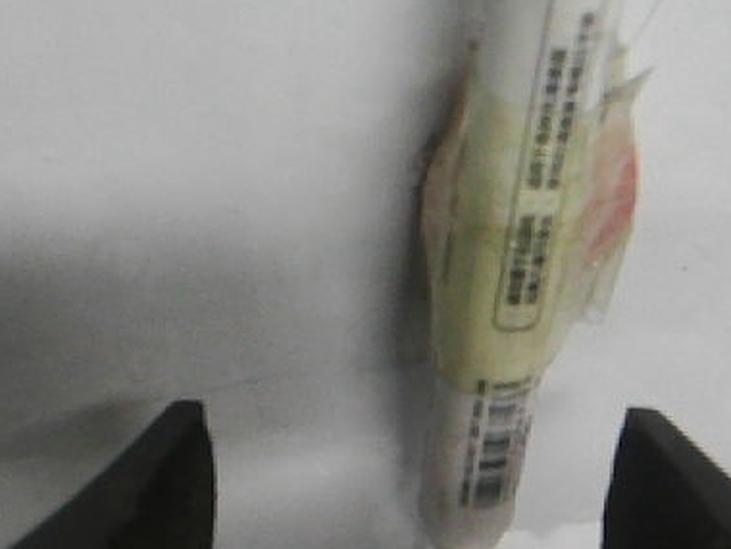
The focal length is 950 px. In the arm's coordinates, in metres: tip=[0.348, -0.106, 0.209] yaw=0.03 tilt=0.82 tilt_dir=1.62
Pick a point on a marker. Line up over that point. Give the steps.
Marker: at (533, 172)
Spot straight below the gripper: (405, 527)
Offset right in the image ≈ 0.013 m
Offset up in the image ≈ 0.030 m
Image right, in the arm's axes = (cos(yaw), sin(yaw)) = (cos(0.03), sin(0.03)) = (1.000, 0.030)
Image up, in the arm's axes = (-sin(yaw), cos(yaw)) = (-0.030, 1.000)
Move = offset right × image right + offset up × image up = 0.013 × (1.000, 0.030) + 0.030 × (-0.030, 1.000) = (0.012, 0.030) m
Target = tip + move = (0.348, -0.106) + (0.012, 0.030) = (0.360, -0.076) m
Length of the move = √(0.012² + 0.030²) = 0.032 m
Lined up to begin with (within 0.02 m)? 0.032 ≥ 0.02, so no
